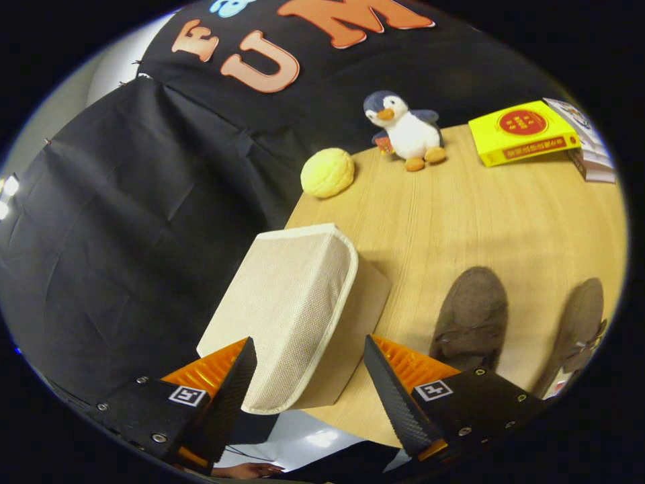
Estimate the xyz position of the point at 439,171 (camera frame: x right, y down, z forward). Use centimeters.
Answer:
(25.9, -18.0, 41.4)

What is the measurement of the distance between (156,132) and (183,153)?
20.2 cm

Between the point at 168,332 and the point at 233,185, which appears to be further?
the point at 233,185

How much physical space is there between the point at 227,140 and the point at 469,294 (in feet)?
3.564

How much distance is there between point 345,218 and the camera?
538 millimetres

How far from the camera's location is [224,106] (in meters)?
0.761

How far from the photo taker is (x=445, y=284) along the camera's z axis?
291 mm

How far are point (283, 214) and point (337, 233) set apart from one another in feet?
3.039

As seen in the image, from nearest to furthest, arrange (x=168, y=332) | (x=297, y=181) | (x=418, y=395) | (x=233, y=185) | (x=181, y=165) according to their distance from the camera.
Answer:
(x=418, y=395) → (x=168, y=332) → (x=181, y=165) → (x=233, y=185) → (x=297, y=181)

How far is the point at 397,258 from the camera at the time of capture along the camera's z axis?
0.377 m

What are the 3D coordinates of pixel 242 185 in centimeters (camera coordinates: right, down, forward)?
(-37.9, -31.6, 97.5)

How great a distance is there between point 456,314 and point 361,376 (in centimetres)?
18.5

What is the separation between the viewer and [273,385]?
16.0cm

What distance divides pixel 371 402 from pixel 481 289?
0.774 feet

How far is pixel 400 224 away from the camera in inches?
16.25

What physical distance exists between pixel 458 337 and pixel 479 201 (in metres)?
0.282

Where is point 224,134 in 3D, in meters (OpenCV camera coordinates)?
(-0.446, -0.583, 0.844)

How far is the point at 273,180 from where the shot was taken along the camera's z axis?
1042 mm

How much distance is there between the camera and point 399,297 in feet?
1.082

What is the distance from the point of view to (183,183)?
757 millimetres

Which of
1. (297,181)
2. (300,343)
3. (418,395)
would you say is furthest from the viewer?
(297,181)

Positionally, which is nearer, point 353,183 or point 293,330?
point 293,330

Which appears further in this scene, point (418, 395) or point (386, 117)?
point (386, 117)
